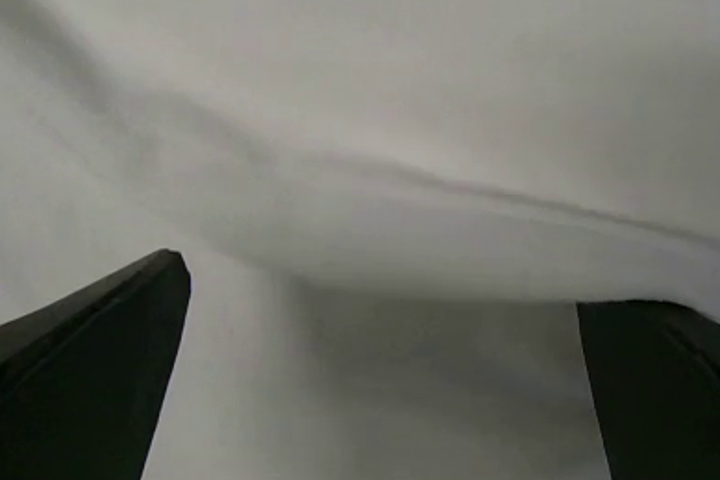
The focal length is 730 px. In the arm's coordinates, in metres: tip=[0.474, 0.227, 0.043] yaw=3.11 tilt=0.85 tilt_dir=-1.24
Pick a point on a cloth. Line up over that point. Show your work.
Cloth: at (421, 123)
Where the gripper would land: (414, 255)
Offset right in the image ≈ 0.001 m
Offset up in the image ≈ 0.030 m
Image right, in the arm's axes = (cos(yaw), sin(yaw)) = (cos(3.11), sin(3.11)) = (-1.000, 0.032)
Image up, in the arm's axes = (-sin(yaw), cos(yaw)) = (-0.032, -1.000)
Move = offset right × image right + offset up × image up = 0.001 × (-1.000, 0.032) + 0.030 × (-0.032, -1.000) = (-0.002, -0.030) m
Target = tip + move = (0.474, 0.227) + (-0.002, -0.030) = (0.472, 0.197) m
Length of the move = √((-0.002)² + (-0.030)²) = 0.030 m
Lined up already (within 0.02 m)? 0.030 ≥ 0.02, so no
